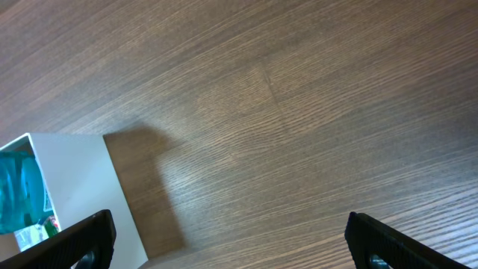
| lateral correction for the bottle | left |
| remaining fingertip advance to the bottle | 4.2 in |
